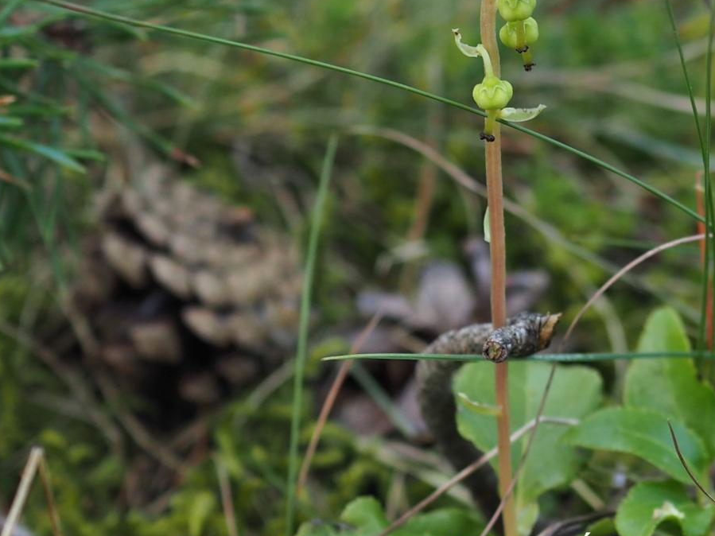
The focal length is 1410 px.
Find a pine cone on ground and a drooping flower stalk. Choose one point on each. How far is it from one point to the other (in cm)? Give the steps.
Pine cone on ground: at (187, 291), depth ≈ 30.5 cm
Drooping flower stalk: at (515, 2), depth ≈ 19.8 cm
Offset across the image ≈ 8.5 cm
Depth offset = 30.5 - 19.8 = 10.7 cm
Total distance = sqrt(offset across the image^2 + depth offset^2) = sqrt(8.5^2 + 10.7^2) = 13.7 cm
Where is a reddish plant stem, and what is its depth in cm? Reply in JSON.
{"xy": [497, 175], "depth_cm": 21.1}
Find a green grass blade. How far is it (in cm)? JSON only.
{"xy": [302, 332], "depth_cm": 25.2}
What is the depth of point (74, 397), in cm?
30.5
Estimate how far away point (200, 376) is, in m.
0.302
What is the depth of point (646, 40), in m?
0.371
